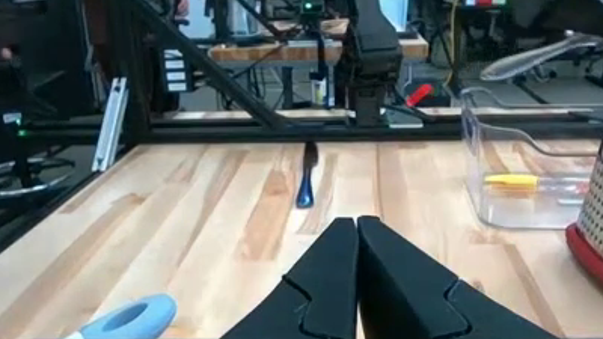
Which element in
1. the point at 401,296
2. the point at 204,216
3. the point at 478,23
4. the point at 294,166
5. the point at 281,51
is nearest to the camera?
the point at 401,296

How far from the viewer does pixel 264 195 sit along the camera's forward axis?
587 mm

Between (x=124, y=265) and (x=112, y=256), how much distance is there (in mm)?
24

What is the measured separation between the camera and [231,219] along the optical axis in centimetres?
53.3

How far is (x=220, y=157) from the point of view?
28.03 inches

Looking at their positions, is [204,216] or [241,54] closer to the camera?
[204,216]

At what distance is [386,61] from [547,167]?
0.262 m

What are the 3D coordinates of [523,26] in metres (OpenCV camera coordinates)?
(0.195, -0.126, 0.419)

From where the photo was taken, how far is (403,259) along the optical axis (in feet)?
0.265

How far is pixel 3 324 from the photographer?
38.8 cm

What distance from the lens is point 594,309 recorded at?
35.7 centimetres

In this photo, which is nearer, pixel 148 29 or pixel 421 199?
pixel 421 199

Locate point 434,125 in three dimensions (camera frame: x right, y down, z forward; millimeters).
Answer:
(204, -67, 741)

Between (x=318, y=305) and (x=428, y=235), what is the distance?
1.403ft

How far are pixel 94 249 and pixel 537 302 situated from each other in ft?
1.324

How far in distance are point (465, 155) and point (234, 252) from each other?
1.189 feet

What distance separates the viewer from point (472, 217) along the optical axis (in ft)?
1.654

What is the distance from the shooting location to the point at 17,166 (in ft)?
8.367

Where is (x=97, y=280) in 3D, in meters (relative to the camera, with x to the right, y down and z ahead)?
(-0.179, 0.098, 0.437)

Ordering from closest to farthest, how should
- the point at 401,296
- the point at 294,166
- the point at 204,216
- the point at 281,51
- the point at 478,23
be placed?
the point at 401,296 < the point at 204,216 < the point at 294,166 < the point at 281,51 < the point at 478,23

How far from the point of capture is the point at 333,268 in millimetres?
79

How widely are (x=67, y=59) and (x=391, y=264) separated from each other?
3675 millimetres

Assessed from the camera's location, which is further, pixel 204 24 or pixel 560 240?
pixel 204 24
